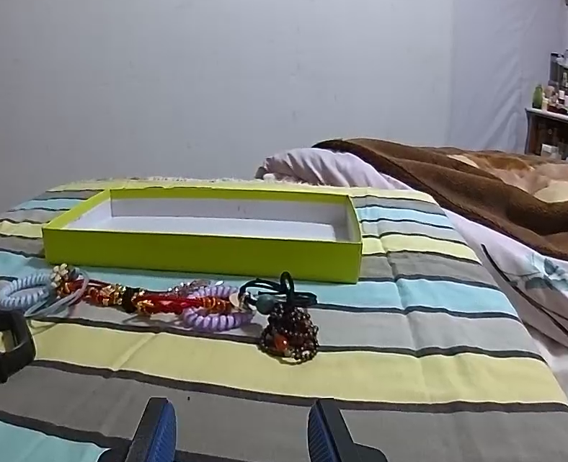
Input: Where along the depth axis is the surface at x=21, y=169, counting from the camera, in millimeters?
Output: roughly 1304 mm
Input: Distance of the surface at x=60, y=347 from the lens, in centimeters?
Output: roughly 24.7 cm
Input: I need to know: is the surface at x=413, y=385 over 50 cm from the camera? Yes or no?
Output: no
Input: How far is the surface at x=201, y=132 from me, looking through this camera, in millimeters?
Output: roughly 1540 mm
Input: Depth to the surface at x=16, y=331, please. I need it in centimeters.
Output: roughly 24.3 cm
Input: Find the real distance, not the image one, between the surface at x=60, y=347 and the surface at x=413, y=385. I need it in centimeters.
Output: roughly 21.6 cm
